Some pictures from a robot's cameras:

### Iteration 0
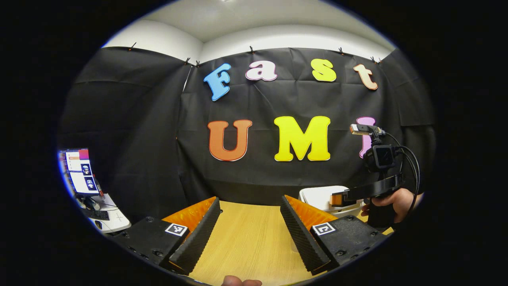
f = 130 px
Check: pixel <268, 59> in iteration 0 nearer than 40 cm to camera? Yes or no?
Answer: no

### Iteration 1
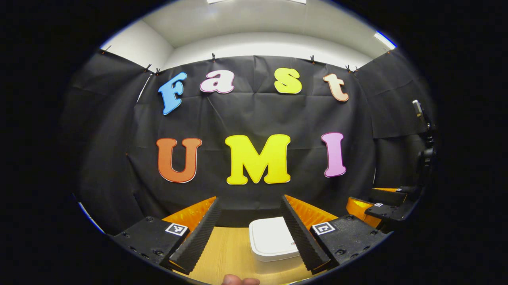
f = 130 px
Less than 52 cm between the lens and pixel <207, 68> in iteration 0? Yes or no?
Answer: no

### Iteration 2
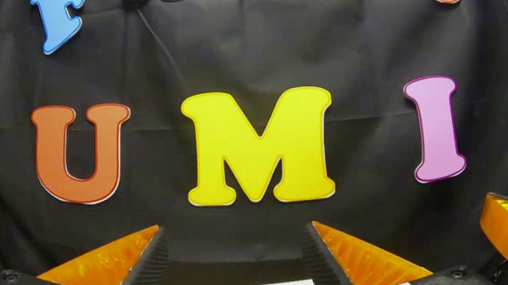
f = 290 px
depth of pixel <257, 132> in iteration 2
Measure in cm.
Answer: Roughly 69.4 cm from the viewpoint.
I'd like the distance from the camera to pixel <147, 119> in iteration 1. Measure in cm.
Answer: Roughly 66.0 cm from the viewpoint.
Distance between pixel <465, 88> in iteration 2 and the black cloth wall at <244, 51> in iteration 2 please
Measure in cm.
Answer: Around 68.6 cm, point to point.
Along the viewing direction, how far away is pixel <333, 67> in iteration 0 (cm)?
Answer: About 68.0 cm.
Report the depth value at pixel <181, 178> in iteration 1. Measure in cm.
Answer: It's 67.4 cm away.
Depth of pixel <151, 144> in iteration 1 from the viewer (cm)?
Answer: I'd say 66.2 cm.
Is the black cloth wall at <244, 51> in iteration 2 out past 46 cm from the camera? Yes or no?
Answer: yes
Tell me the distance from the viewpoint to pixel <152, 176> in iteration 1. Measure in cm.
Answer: It's roughly 64.2 cm from the lens.
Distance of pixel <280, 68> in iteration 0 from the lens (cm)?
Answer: Roughly 79.7 cm from the viewpoint.
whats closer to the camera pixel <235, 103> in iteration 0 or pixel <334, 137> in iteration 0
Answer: Pixel <334, 137> in iteration 0, by the look of it.
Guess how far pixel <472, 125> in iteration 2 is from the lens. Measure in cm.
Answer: Approximately 69.9 cm.
